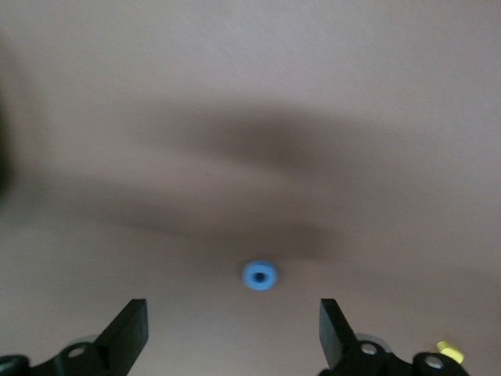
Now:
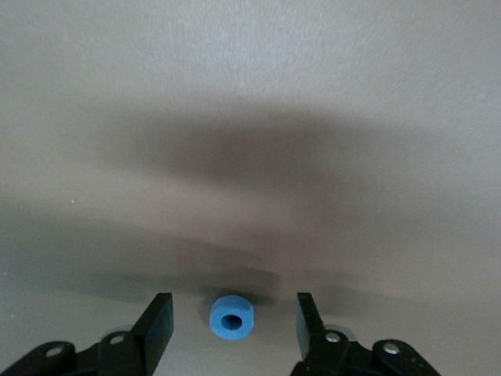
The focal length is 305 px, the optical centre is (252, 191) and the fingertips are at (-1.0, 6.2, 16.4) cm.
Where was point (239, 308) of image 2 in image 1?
[264, 268]
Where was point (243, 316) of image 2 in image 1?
[267, 273]
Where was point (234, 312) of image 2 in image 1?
[261, 271]
